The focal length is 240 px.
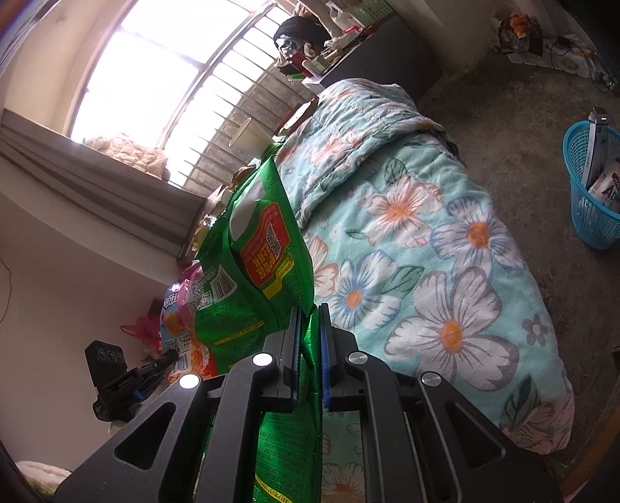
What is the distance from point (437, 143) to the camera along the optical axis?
0.18 meters

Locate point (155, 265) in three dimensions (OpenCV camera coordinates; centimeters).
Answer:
(-97.8, 6.3, 132.1)

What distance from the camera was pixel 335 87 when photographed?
382 mm

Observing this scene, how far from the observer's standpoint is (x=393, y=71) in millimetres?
798

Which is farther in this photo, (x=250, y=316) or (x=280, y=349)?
(x=250, y=316)

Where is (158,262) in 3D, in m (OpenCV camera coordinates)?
(-0.976, 0.046, 1.351)

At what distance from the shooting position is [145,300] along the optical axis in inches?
51.41

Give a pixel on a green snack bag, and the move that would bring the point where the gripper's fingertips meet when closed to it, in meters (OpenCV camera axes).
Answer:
[255, 247], offset (-0.031, -0.041, 0.004)

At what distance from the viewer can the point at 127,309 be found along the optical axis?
125.0cm

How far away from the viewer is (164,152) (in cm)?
181.3

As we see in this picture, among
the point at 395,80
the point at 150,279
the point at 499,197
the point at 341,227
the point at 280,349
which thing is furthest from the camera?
the point at 150,279

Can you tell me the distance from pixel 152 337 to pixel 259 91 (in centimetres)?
223.4

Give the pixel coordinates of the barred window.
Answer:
(174, 77)

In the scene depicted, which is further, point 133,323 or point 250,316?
point 133,323

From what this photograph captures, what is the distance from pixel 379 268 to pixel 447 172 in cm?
9.4

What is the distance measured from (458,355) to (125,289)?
1.66 m

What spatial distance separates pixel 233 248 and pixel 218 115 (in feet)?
7.71

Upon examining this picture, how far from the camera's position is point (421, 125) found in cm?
19.5

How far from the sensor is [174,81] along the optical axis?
1.61 meters

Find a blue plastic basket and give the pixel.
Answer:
[593,181]
